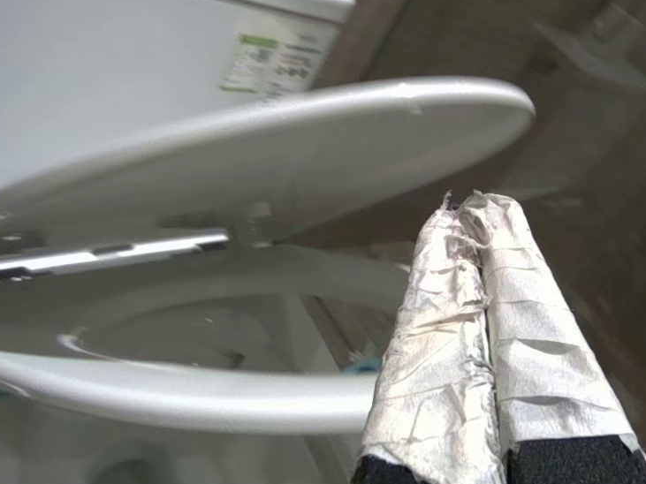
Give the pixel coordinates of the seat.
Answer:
[117,389]

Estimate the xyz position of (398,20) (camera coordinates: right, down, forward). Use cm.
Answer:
(13.0, -37.6, 96.1)

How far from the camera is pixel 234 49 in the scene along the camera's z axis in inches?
24.12

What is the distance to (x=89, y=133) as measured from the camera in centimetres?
60.7

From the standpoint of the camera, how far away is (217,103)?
657 mm

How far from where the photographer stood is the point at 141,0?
0.526 m

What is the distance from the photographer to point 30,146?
0.588m

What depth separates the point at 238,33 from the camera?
600mm

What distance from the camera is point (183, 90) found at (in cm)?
62.0

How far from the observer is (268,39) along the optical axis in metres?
0.624

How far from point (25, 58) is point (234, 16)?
185mm

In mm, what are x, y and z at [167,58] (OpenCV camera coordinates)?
(-146, -177, 582)
